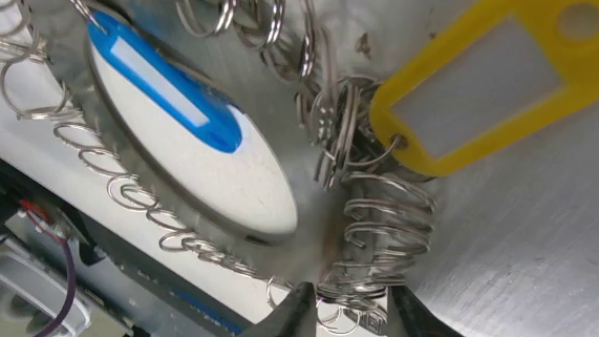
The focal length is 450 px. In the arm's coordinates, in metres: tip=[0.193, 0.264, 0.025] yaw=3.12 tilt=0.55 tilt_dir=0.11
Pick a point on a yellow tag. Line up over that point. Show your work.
Yellow tag: at (544, 13)
Going straight down, the gripper lands at: (346, 285)
Gap right in the picture ≈ 0.031 m
Gap up in the picture ≈ 0.099 m
Picture right, in the arm's axes = (cos(yaw), sin(yaw)) = (cos(3.12), sin(3.12)) = (-1.000, 0.022)
Picture up, in the arm's axes = (-sin(yaw), cos(yaw)) = (-0.022, -1.000)
Move = gap right · picture right + gap up · picture up = 0.031 · (-1.000, 0.022) + 0.099 · (-0.022, -1.000) = (-0.033, -0.098) m
New position = tip + move = (0.193, 0.264) + (-0.033, -0.098) = (0.160, 0.166) m
Length of the move = √((-0.033)² + (-0.098)²) = 0.103 m
Already lined up (within 0.02 m)? 0.103 ≥ 0.02, so no
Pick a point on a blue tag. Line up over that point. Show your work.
Blue tag: at (195, 107)
Going straight down, the gripper lands at: (346, 285)
Gap right in the picture ≈ -0.048 m
Gap up in the picture ≈ 0.053 m
Picture right, in the arm's axes = (cos(yaw), sin(yaw)) = (cos(3.12), sin(3.12)) = (-1.000, 0.022)
Picture up, in the arm's axes = (-sin(yaw), cos(yaw)) = (-0.022, -1.000)
Move = gap right · picture right + gap up · picture up = -0.048 · (-1.000, 0.022) + 0.053 · (-0.022, -1.000) = (0.047, -0.054) m
New position = tip + move = (0.193, 0.264) + (0.047, -0.054) = (0.240, 0.210) m
Length of the move = √(0.047² + (-0.054)²) = 0.072 m
Already lined up (within 0.02 m)? 0.072 ≥ 0.02, so no
